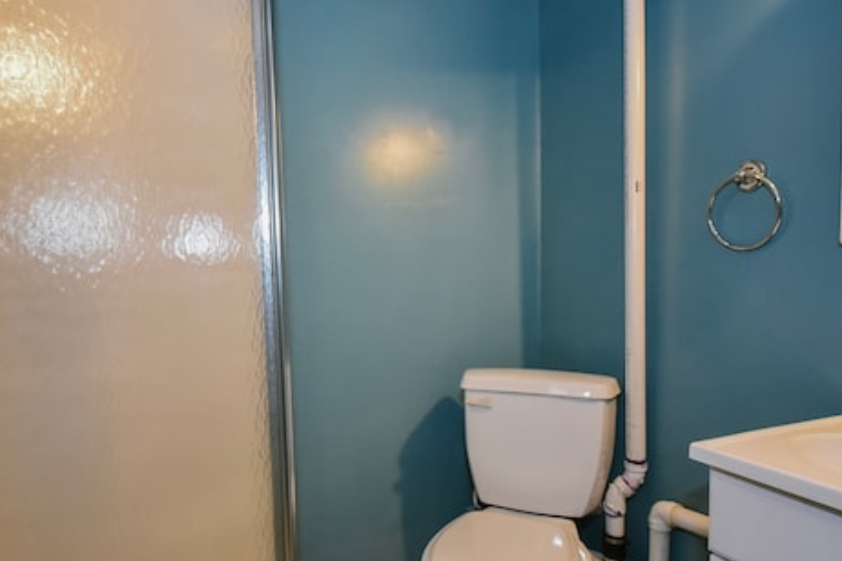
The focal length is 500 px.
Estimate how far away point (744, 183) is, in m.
1.11
